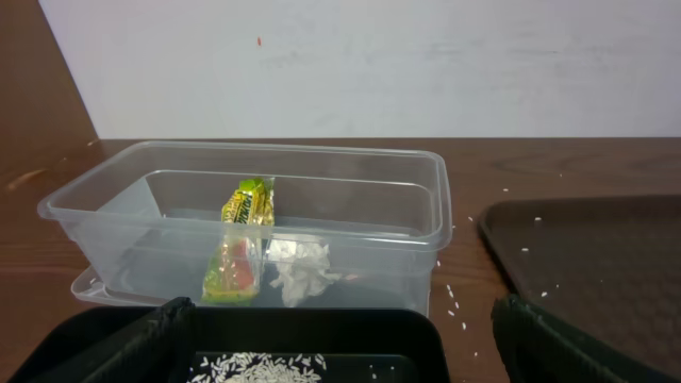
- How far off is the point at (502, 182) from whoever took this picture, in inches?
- Roughly 18.2 inches.
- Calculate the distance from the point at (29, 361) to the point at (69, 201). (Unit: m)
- Best guess: 0.127 meters.
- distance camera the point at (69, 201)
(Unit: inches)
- The depth is 11.5 inches.
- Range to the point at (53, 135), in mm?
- Close to 570 millimeters.
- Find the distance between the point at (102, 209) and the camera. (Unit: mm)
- Roughly 324 millimeters.
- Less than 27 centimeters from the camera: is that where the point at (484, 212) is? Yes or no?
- No
